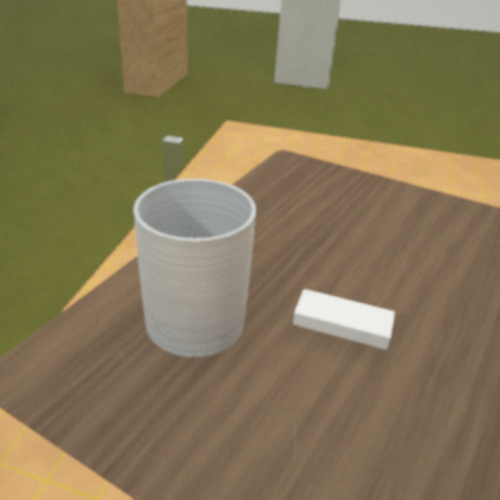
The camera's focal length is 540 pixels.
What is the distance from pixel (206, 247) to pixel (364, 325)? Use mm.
130 mm
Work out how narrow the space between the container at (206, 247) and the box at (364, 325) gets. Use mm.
33 mm
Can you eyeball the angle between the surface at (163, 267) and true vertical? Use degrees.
1°
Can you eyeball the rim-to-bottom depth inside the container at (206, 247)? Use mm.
88 mm
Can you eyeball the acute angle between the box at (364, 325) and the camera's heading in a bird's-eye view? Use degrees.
74°
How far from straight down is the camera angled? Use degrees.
55°
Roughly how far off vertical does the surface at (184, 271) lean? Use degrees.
1°
